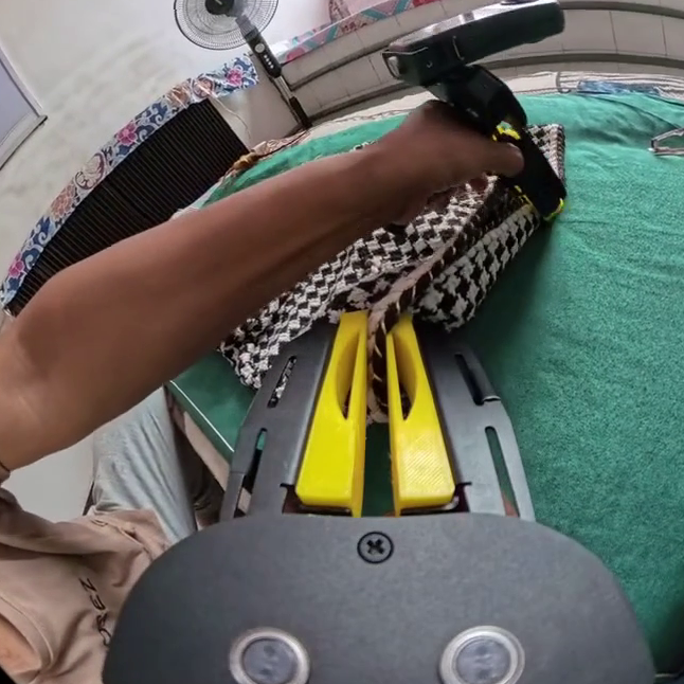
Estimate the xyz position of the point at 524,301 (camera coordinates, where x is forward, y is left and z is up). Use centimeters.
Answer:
(21.9, -15.4, 3.3)

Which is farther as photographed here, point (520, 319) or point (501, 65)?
point (501, 65)

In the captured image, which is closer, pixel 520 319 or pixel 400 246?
pixel 520 319

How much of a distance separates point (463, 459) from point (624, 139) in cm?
50.2

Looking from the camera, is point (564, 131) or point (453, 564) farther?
point (564, 131)

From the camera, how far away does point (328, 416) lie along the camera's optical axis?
3.13 inches

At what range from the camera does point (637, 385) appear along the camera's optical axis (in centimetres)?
13.9

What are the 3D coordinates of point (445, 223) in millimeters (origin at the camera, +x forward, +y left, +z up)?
(272, -102, 119)

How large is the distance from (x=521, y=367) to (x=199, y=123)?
1643mm

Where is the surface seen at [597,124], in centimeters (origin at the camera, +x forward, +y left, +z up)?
(25.5, -36.9, 32.1)

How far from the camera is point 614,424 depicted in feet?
0.457

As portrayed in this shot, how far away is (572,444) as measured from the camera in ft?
0.497

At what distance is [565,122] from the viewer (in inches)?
11.36

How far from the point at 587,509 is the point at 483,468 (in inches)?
5.98

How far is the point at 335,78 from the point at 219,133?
67.3 cm

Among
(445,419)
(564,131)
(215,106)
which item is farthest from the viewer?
(215,106)

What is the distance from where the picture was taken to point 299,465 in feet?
0.227

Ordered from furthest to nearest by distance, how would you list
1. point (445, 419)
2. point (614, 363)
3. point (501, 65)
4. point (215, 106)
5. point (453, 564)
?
point (215, 106), point (501, 65), point (614, 363), point (445, 419), point (453, 564)

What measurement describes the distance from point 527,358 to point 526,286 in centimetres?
7.1

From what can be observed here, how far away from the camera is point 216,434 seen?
1.103ft

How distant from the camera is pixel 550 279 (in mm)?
215

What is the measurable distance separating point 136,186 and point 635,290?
1.603 meters

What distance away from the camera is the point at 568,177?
25.3cm
